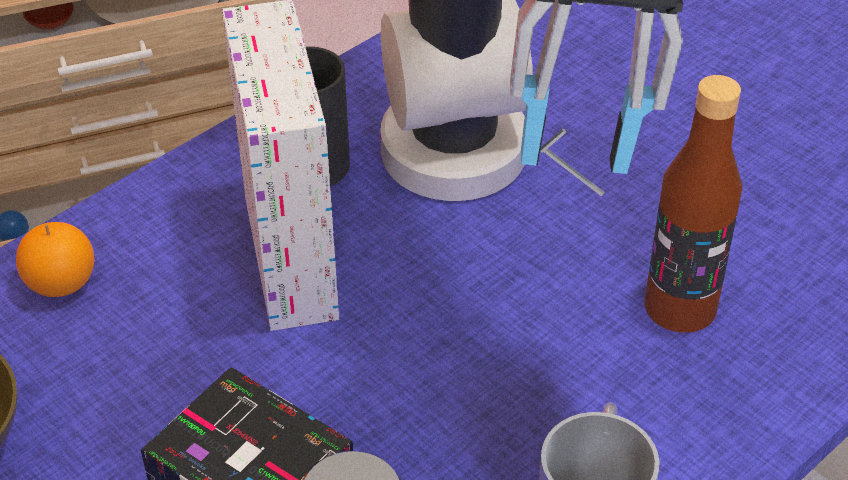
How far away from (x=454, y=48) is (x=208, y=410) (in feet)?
1.243

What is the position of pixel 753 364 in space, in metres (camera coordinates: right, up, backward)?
(0.263, -0.099, -1.160)

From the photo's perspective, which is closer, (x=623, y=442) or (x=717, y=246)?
(x=623, y=442)

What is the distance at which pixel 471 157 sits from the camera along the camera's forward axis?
4.209 feet

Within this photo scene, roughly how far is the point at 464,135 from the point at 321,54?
0.472ft

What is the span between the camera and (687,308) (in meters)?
1.163

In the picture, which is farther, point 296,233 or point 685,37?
point 685,37

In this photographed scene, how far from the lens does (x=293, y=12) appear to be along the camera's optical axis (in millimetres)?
1141

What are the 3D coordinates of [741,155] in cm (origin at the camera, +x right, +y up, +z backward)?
(29.2, 7.8, -133.6)

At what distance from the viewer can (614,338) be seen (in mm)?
1180

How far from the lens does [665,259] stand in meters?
1.139

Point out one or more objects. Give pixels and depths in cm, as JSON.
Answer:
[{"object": "bottle", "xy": [697, 215], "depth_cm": 109.1}, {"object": "hex key", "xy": [545, 149], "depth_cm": 94.2}]

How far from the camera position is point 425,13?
1.193 metres

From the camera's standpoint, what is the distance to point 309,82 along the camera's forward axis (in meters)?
1.079

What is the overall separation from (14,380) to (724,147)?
553mm

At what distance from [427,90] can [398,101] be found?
4.7cm

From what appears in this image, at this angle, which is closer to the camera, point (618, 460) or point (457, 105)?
point (618, 460)

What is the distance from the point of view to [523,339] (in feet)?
3.869
